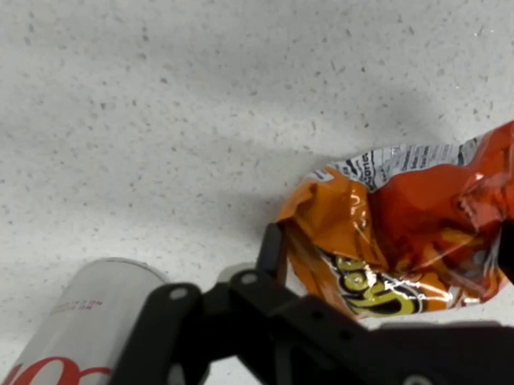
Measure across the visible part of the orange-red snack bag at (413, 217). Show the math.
Actual size ≈ 7.1 cm
Endpoints: (398, 145), (433, 309)
Size in the image = √((433 − 398)² + (309 − 145)²) = 168 px
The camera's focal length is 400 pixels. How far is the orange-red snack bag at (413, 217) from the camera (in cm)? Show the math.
Depth = focal length × actual size ÷ size in the image = 400 × 7.1 ÷ 168 = 16.9 cm
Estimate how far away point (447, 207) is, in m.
0.143
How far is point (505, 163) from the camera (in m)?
0.140
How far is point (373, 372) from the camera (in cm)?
7.3
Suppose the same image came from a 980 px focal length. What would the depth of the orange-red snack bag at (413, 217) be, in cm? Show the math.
Depth = focal length × actual size ÷ size in the image = 980 × 7.1 ÷ 168 = 41.4 cm
